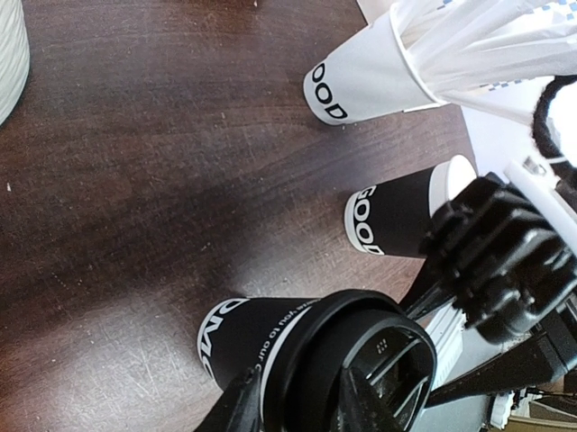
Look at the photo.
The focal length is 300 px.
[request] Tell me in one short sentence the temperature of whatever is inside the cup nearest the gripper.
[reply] I can't tell the temperature of the cup's contents from the photo.
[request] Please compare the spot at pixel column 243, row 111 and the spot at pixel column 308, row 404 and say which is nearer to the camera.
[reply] the spot at pixel column 308, row 404
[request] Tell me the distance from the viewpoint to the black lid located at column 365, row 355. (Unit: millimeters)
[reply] about 103 mm
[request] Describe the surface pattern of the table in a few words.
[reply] Dark brown wood grain
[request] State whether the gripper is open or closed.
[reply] The gripper is open, with its fingers spread apart.
